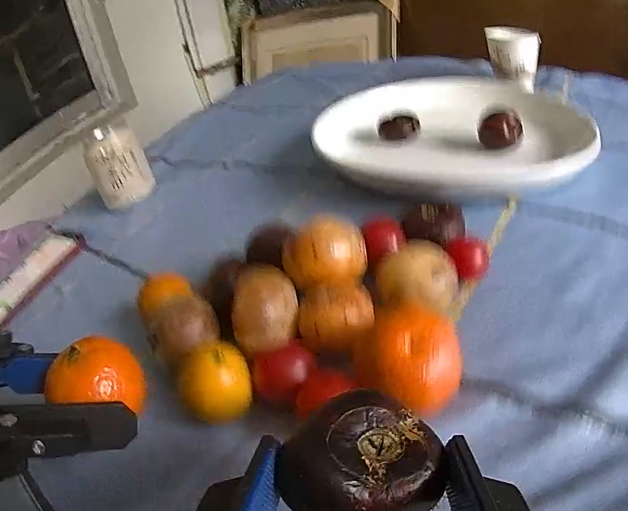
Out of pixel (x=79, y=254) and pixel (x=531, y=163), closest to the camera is pixel (x=531, y=163).
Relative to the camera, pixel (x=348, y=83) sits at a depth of 64.4 centimetres.
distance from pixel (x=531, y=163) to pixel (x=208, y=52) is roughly 156.8 centimetres
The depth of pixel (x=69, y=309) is 31.9 centimetres.
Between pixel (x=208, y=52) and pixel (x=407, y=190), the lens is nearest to pixel (x=407, y=190).
